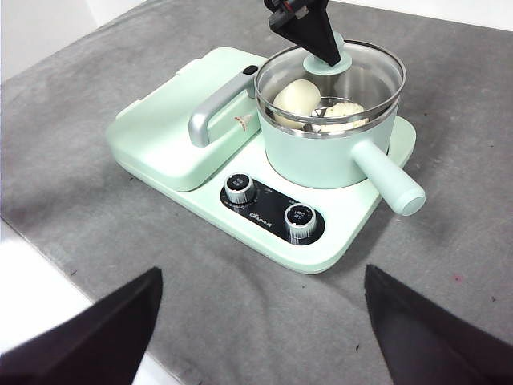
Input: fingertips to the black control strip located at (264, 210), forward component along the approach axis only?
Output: 266 mm.
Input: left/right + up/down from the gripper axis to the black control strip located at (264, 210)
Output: Right: 2 mm, down: 95 mm.
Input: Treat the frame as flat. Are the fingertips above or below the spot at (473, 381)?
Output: Above.
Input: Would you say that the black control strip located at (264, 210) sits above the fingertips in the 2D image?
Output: Yes.
